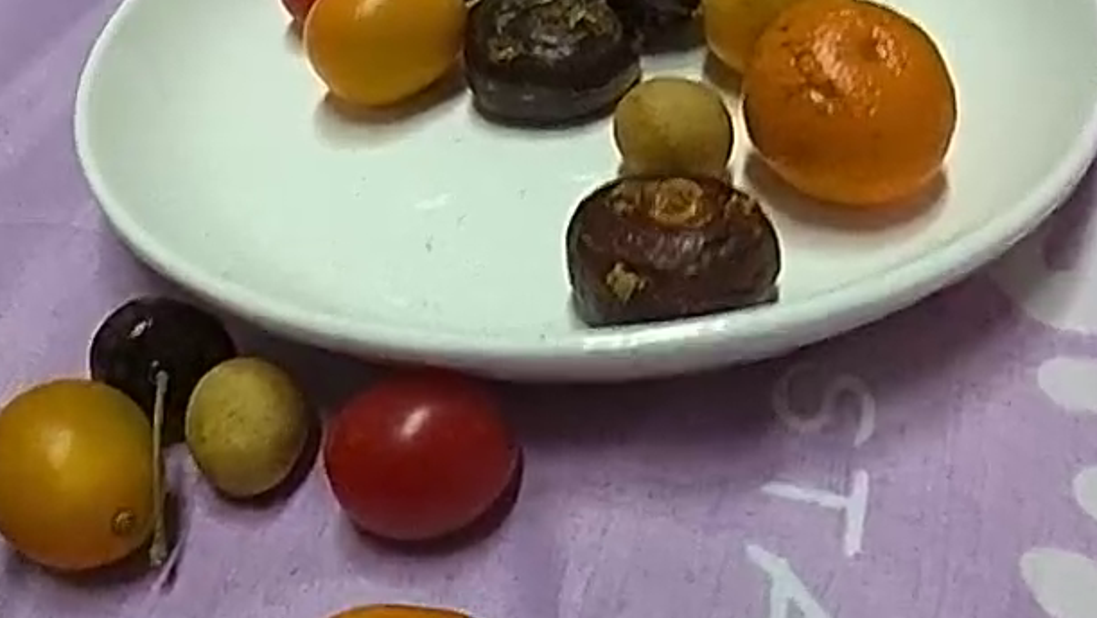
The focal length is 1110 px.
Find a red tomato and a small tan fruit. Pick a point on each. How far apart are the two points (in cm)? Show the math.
Red tomato: at (421, 455), depth ≈ 18.4 cm
Small tan fruit: at (250, 421), depth ≈ 20.2 cm
Difference across the image ≈ 3.2 cm
Depth difference = 20.2 - 18.4 = 1.8 cm
Straight-line distance = √(difference across the image² + depth difference²) = √(3.2² + 1.8²) = 3.7 cm
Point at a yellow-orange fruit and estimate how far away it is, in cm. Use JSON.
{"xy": [65, 475], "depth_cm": 19.0}
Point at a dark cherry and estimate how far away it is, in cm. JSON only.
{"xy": [158, 349], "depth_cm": 21.3}
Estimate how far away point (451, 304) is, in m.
0.22
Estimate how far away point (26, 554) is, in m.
0.20
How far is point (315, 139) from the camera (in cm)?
27.0
